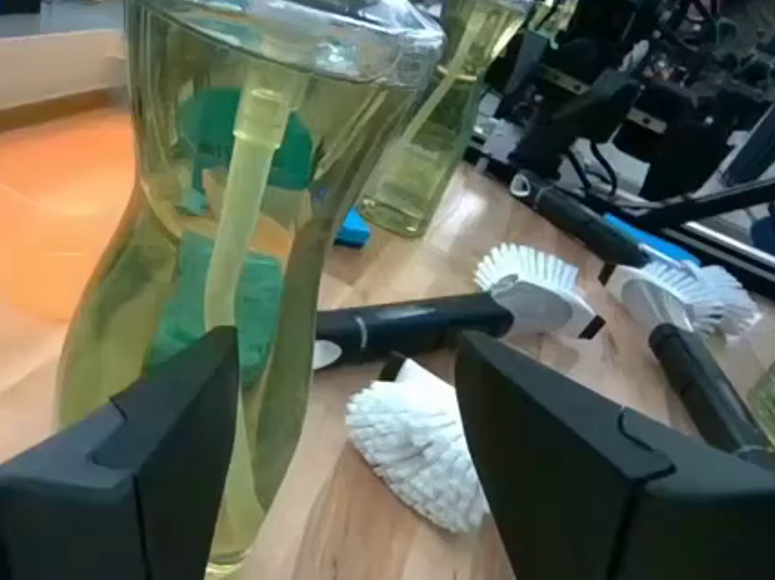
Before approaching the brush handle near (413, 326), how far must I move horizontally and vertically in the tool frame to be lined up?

right by 5.1 cm; down by 9.9 cm

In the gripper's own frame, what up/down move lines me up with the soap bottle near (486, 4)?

up by 8.1 cm

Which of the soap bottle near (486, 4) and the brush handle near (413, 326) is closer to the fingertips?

brush handle

